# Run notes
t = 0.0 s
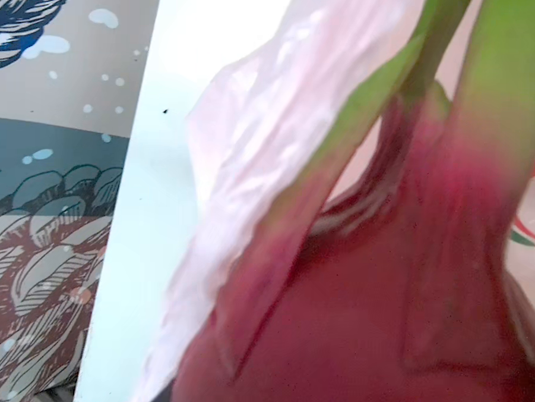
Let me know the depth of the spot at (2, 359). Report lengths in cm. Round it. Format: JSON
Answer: {"result_cm": 50}
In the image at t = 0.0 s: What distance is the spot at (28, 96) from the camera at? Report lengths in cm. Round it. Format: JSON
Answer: {"result_cm": 44}
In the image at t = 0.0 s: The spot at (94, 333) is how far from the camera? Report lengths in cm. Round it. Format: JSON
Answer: {"result_cm": 46}
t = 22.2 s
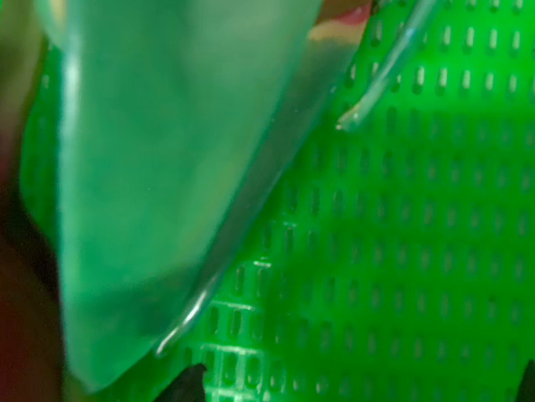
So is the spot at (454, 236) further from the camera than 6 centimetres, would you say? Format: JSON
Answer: {"result": true}
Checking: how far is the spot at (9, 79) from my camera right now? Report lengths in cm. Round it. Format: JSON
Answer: {"result_cm": 10}
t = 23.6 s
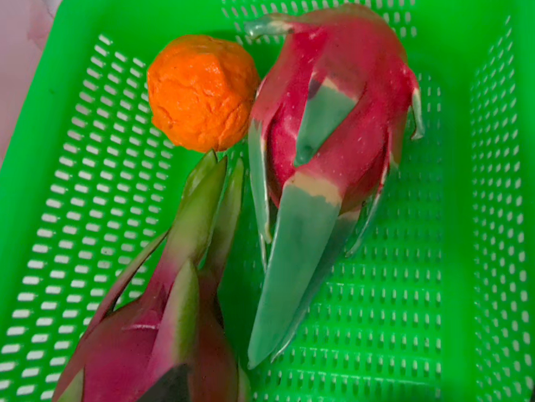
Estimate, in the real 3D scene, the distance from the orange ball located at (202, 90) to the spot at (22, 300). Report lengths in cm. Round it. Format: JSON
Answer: {"result_cm": 13}
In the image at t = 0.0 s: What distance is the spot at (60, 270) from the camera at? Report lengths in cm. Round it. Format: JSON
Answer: {"result_cm": 51}
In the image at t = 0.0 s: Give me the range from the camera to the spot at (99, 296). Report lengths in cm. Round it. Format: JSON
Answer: {"result_cm": 46}
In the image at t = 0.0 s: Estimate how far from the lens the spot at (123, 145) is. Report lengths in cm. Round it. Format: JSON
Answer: {"result_cm": 51}
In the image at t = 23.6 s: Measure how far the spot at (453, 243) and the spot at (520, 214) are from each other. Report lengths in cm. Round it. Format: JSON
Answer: {"result_cm": 8}
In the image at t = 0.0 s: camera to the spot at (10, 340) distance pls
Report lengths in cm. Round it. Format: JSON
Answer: {"result_cm": 50}
